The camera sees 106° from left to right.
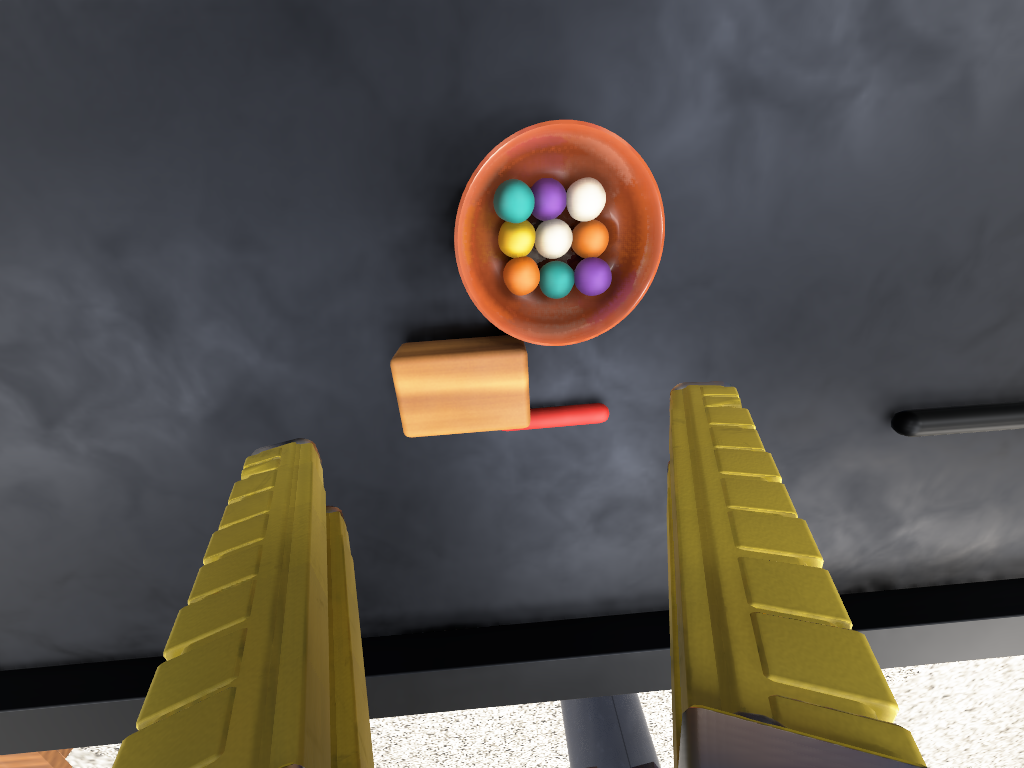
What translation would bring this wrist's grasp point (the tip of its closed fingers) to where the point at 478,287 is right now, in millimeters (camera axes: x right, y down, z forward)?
(-16, -87, 91)

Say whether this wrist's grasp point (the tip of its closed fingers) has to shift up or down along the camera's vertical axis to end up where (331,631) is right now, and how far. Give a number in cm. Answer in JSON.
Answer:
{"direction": "down", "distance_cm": 3.5}

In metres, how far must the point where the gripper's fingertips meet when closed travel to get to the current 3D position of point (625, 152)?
0.174

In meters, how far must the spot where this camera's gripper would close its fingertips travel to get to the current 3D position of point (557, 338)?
0.120

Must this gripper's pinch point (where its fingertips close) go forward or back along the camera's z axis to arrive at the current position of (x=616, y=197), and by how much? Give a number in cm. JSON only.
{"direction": "forward", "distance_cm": 9.3}

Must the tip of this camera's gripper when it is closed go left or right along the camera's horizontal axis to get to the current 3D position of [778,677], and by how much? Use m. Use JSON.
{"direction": "right", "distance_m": 0.039}

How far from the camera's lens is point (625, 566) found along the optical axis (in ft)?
1.272

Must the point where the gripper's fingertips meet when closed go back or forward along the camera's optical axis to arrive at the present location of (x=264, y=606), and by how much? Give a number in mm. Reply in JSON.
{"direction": "back", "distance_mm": 72}

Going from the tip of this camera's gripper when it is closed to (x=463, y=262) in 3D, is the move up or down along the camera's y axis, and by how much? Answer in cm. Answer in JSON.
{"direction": "up", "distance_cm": 9.8}

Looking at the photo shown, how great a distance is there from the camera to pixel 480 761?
6.954ft

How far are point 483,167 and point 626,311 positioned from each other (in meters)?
0.115

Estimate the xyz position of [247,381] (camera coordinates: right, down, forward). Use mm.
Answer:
(-197, -2, 288)

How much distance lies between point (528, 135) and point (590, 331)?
4.41 inches

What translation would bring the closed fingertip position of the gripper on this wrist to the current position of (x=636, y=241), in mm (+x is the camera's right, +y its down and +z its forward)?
(81, -116, 95)

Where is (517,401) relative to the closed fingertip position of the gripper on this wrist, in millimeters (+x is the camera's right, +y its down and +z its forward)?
(8, -17, 119)

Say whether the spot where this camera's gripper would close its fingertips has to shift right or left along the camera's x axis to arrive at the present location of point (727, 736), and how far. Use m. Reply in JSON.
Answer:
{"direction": "right", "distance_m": 0.029}

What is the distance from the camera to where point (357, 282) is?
10.43 inches

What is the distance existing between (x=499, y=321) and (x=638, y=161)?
0.113 m

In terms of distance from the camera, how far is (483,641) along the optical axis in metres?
0.395

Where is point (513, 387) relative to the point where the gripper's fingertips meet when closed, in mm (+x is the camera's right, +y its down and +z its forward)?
(6, -26, 115)
